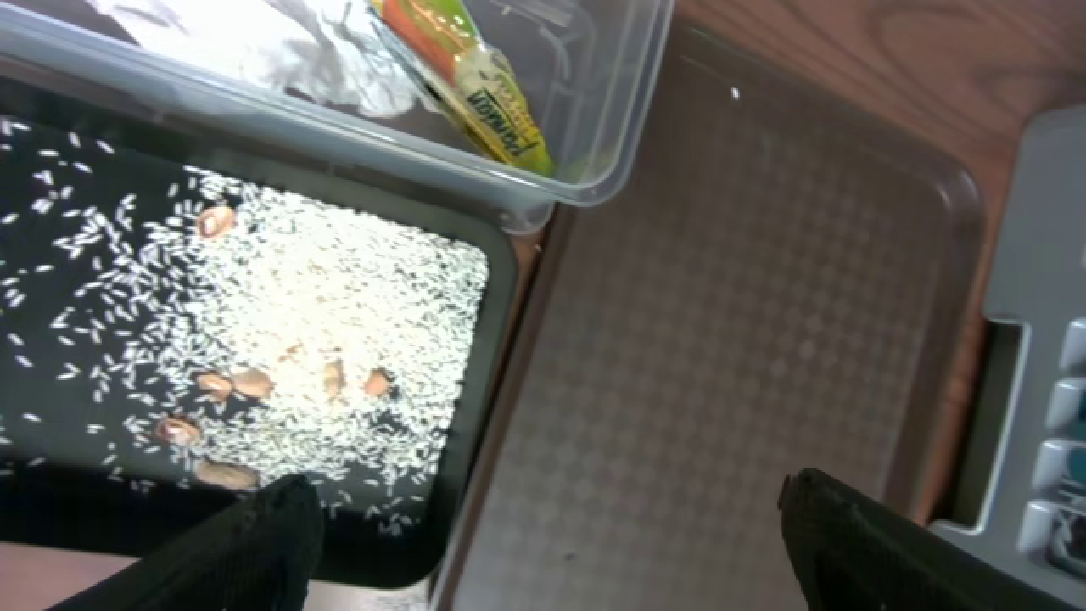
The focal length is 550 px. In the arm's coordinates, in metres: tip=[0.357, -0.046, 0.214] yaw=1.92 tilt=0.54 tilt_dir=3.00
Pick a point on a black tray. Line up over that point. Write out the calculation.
Black tray: pixel (65, 508)
Spot straight below the gripper: (438, 372)
Error right in the picture: about -0.174 m
Error up in the picture: about -0.061 m
Picture right, in the arm's axes = (cos(yaw), sin(yaw)) = (cos(1.92), sin(1.92)) = (-0.342, 0.940)
Picture up, in the arm's axes = (-sin(yaw), cos(yaw)) = (-0.940, -0.342)
Move = error right * picture right + error up * picture up = -0.174 * (-0.342, 0.940) + (-0.061) * (-0.940, -0.342) = (0.117, -0.143) m
New position = tip + move = (0.357, -0.046) + (0.117, -0.143) = (0.474, -0.189) m
Length of the move = sqrt(0.117^2 + (-0.143)^2) = 0.185 m
Lined up before moving (within 0.02 m)? 0.185 >= 0.02, so no
